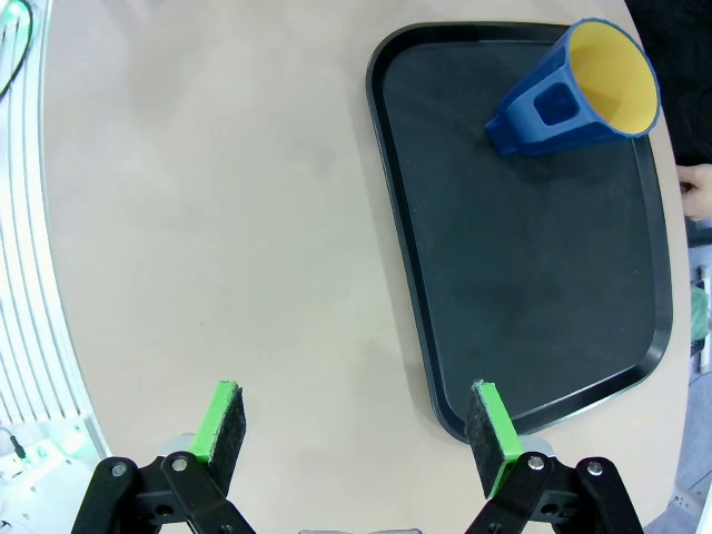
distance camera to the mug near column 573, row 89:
17.6 centimeters.
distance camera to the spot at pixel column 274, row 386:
29.4 centimeters.
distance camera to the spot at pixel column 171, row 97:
26.8 centimeters.
